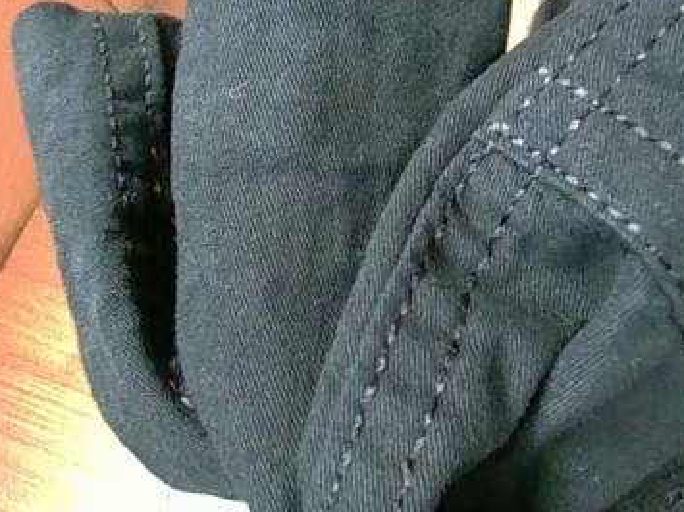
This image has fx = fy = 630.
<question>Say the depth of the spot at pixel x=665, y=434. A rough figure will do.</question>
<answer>4 inches</answer>
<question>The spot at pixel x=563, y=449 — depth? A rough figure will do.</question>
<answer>4 inches</answer>
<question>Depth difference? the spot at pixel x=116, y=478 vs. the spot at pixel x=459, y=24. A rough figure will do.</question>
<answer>10 inches</answer>
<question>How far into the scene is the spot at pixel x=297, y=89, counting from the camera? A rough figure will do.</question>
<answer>4 inches</answer>
